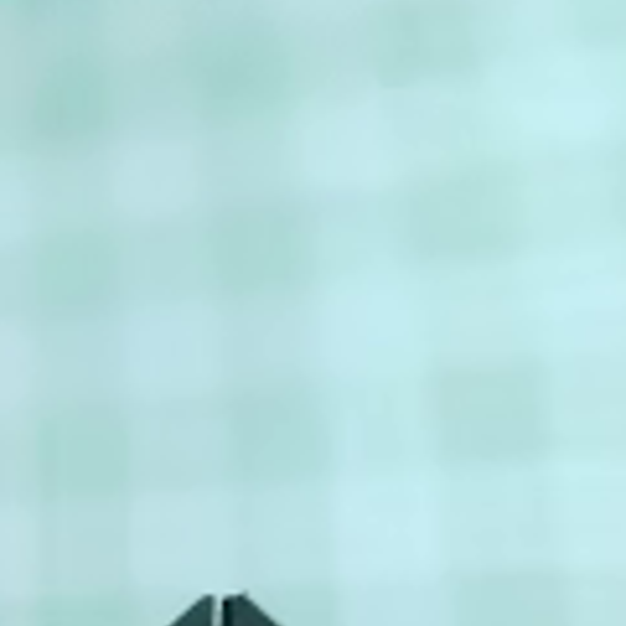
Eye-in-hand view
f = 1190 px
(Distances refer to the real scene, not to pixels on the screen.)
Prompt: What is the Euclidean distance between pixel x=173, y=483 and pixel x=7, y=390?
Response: Roughly 8.7 cm

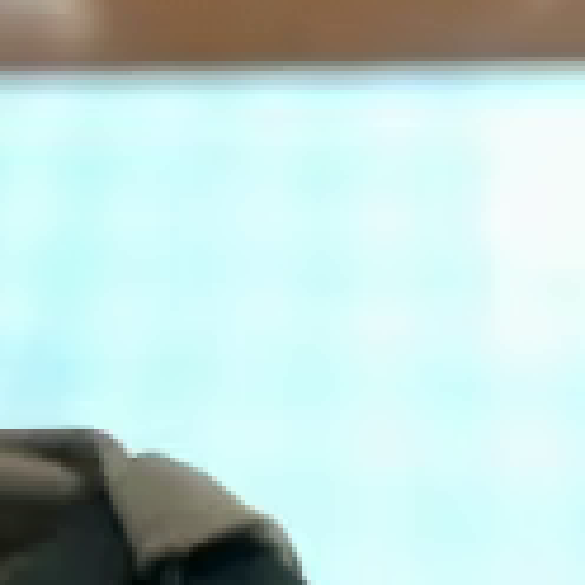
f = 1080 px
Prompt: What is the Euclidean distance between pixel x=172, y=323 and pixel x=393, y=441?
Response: Roughly 14.8 cm

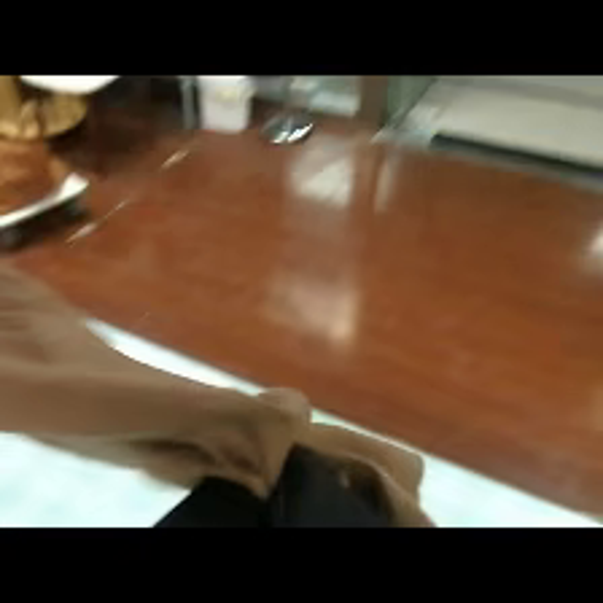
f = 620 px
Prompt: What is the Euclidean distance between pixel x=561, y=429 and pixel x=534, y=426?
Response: Roughly 3.0 cm

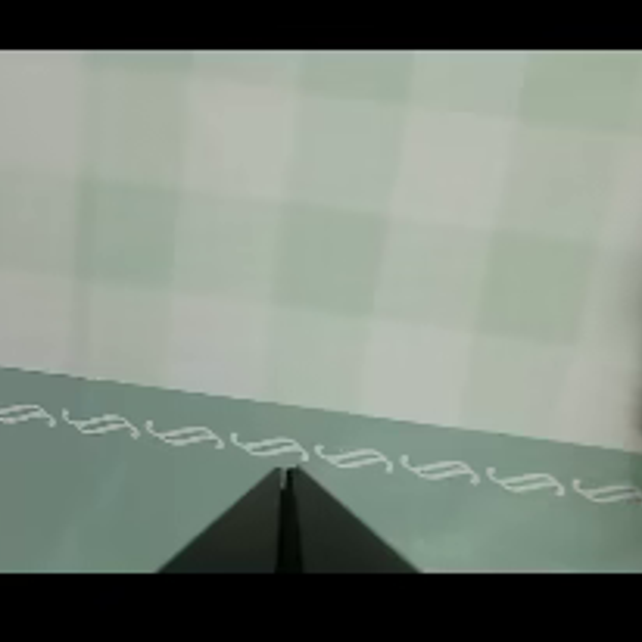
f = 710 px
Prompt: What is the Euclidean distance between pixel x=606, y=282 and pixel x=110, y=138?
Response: Roughly 20.8 cm

